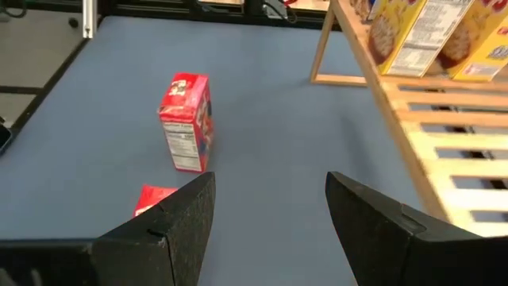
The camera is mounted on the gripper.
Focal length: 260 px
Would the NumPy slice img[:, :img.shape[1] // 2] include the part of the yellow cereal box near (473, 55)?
no
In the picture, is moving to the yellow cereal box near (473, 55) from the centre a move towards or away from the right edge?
towards
